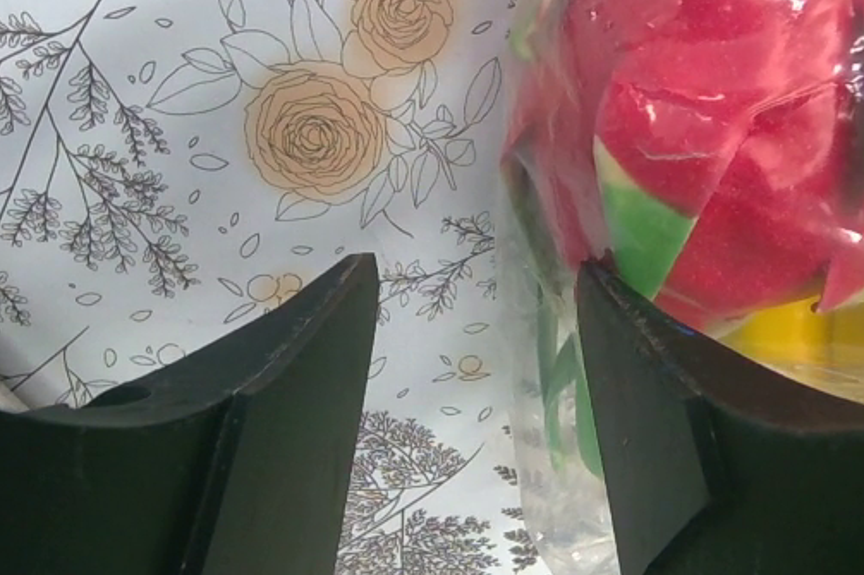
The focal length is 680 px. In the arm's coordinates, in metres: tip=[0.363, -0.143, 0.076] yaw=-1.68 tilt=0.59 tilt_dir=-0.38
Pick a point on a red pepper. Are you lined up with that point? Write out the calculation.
Red pepper: pixel (748, 91)
Going straight down, the gripper lands at: (443, 192)
Error right in the picture ≈ 0.046 m
Error up in the picture ≈ 0.043 m
Picture right, in the arm's axes = (cos(yaw), sin(yaw)) = (cos(-1.68), sin(-1.68)) = (-0.109, -0.994)
Picture up, in the arm's axes = (-sin(yaw), cos(yaw)) = (0.994, -0.109)
Move = error right · picture right + error up · picture up = 0.046 · (-0.109, -0.994) + 0.043 · (0.994, -0.109) = (0.038, -0.050) m
Goal = tip + move = (0.363, -0.143) + (0.038, -0.050) = (0.401, -0.193) m
Length of the move = √(0.038² + (-0.050)²) = 0.063 m
Lined up (within 0.02 m)? 0.063 ≥ 0.02, so no
